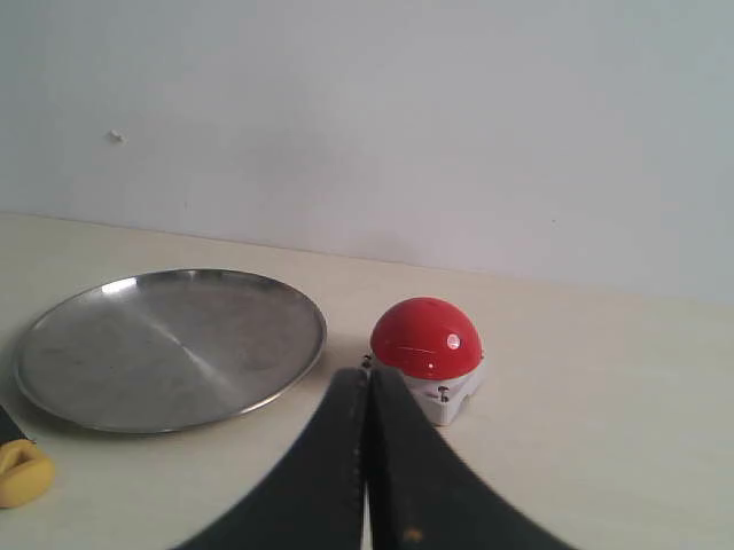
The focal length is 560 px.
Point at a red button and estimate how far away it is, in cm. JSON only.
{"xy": [427, 339], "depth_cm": 43.2}
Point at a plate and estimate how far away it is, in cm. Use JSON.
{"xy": [70, 390], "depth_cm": 44.0}
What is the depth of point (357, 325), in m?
0.57
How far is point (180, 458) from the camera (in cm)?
39.7
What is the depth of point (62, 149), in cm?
73.3
